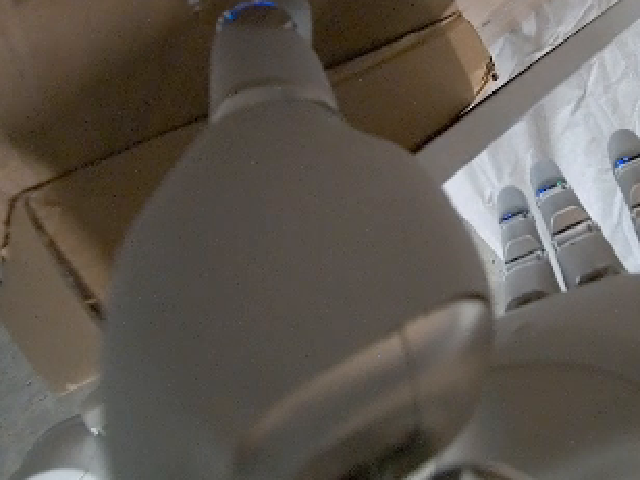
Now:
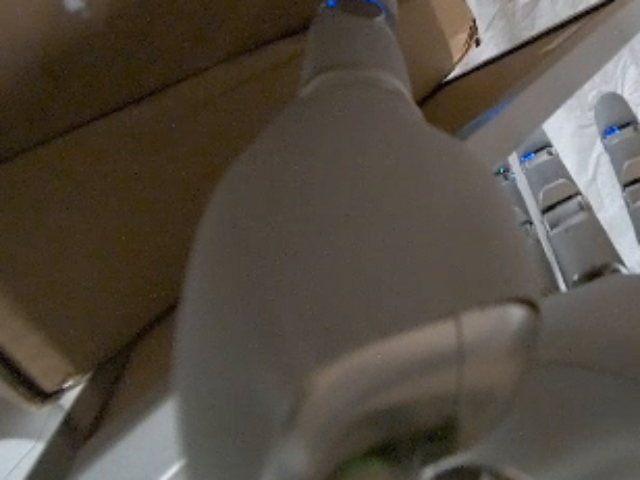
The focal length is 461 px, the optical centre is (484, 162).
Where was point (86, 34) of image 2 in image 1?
[191, 31]
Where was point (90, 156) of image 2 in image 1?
[172, 157]
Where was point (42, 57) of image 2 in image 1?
[163, 46]
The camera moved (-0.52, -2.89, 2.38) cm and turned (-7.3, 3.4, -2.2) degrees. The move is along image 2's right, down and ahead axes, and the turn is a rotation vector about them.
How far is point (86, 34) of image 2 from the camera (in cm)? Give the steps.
Same point in image 1: (191, 31)
Lens distortion: small, but non-square pixels can throw off triangulation
Depth by eye ≈ 9.6 cm
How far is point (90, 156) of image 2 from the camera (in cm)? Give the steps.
Same point in image 1: (172, 157)
Lens distortion: small
Corrected for the turn = (172, 157) rotated by (7.3, -3.4, 2.2) degrees = (128, 83)
Shift in y = 83 - 156 = -73 px
Pixels from centre = 83 - 162 = -79 px
Depth = (focal length · move down - pixels from centre · move ahead) / shift = (461 · (-2.89) - (-79) · 2.38) / (-73) = (-1332.29 - (-188.02)) / (-73) = -1144.27 / (-73) = 15.7 cm
